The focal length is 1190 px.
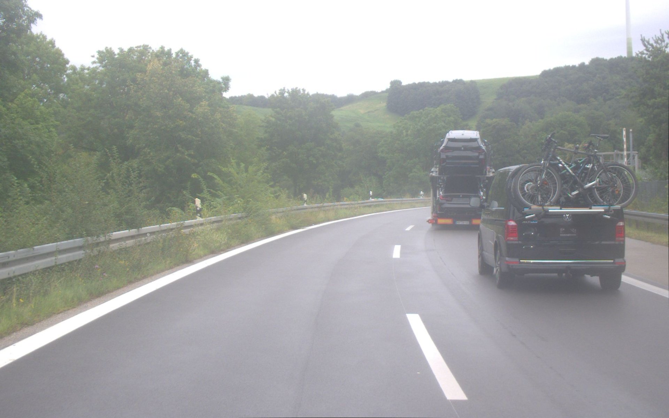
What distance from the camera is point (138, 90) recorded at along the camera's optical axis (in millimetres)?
64289

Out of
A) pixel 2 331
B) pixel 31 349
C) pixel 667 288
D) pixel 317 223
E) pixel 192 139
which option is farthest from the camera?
pixel 192 139

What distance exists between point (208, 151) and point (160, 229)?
32218mm

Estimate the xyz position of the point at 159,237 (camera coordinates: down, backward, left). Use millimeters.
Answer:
(627, -23124, 3341)

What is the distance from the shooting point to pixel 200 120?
55.2 metres

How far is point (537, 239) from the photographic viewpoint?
656 inches

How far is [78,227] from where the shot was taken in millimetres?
17179

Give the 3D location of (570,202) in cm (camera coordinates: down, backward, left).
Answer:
(-3, -1615, -322)

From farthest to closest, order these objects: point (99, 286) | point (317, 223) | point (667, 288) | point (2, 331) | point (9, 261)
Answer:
point (317, 223) → point (667, 288) → point (99, 286) → point (9, 261) → point (2, 331)

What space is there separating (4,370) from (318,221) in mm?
37210

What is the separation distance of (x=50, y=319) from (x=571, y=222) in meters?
7.38

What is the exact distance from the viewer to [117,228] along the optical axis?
18.6m

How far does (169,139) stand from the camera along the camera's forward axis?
5563 centimetres

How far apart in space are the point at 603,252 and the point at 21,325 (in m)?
8.24

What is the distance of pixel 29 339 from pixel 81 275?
16.0 feet

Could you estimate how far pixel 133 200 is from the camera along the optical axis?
22.3 m

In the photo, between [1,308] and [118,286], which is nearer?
[1,308]

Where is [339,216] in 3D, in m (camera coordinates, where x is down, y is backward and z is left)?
(0.50, -52.96, -0.30)

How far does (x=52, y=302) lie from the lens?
14219mm

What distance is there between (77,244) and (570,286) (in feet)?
22.8

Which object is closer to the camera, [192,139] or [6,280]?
[6,280]

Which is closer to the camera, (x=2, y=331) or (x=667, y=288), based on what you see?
(x=2, y=331)

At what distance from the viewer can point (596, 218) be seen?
54.5ft
